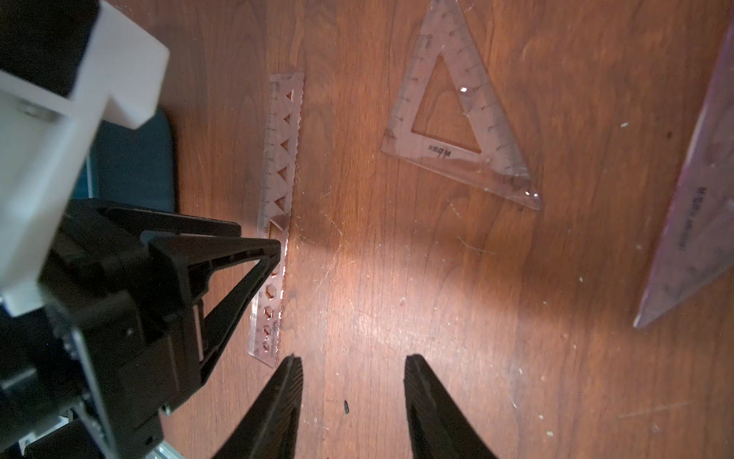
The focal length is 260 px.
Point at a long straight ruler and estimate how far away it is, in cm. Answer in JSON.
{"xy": [286, 83], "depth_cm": 17.7}
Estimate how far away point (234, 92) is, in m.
0.200
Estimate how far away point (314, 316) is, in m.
0.183
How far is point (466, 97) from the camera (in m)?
0.129
